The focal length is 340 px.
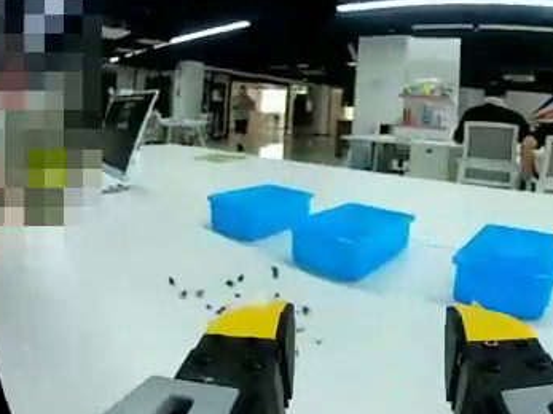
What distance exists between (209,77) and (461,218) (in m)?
4.860

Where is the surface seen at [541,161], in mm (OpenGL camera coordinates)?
(1859, 265, -1845)

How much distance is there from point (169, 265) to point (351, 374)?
285 millimetres

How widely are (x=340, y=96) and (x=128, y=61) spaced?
3.623 meters

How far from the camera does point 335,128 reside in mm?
4485

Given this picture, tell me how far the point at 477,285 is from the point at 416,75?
13.587ft

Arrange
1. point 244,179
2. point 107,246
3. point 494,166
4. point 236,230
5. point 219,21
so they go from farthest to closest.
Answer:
1. point 219,21
2. point 494,166
3. point 244,179
4. point 236,230
5. point 107,246

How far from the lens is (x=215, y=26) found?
4473 millimetres

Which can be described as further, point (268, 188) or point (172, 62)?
point (172, 62)

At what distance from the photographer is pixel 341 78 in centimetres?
443.6

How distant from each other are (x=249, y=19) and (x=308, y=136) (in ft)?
6.296

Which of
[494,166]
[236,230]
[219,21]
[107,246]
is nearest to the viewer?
[107,246]

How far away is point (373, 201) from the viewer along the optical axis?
2.590 feet

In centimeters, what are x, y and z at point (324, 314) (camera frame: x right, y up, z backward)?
(4.5, -11.4, -34.2)

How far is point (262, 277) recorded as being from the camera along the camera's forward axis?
42.5 centimetres

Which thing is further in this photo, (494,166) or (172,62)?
(172,62)

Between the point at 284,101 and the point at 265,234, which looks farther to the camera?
the point at 284,101

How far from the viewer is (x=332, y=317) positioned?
335 mm

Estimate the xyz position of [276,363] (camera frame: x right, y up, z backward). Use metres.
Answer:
(-0.002, -0.041, -0.081)

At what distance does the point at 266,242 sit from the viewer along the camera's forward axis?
53.6 cm

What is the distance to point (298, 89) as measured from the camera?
453.8cm

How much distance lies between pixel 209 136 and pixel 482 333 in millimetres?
5113

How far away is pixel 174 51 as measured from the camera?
15.872ft
